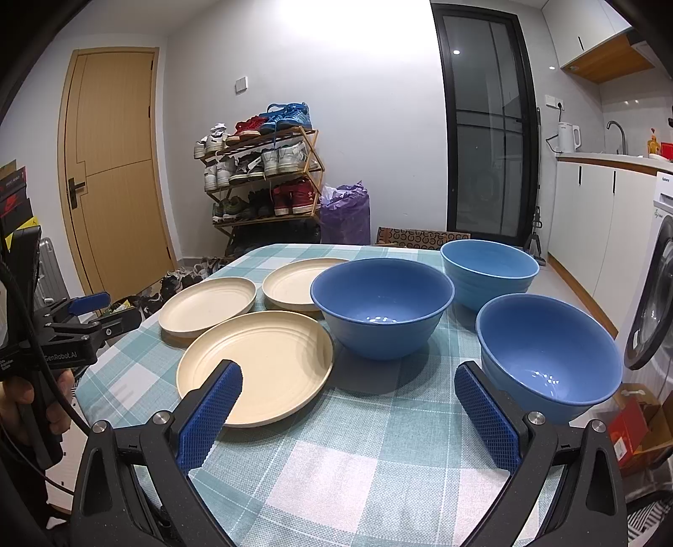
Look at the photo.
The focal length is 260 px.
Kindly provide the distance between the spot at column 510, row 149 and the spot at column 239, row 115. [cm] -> 190.5 cm
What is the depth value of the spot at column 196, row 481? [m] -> 0.156 m
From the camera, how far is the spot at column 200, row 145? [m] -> 1.124 m
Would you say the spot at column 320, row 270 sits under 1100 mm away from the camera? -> Yes
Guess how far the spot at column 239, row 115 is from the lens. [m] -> 1.260 m
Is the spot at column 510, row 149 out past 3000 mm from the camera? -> No
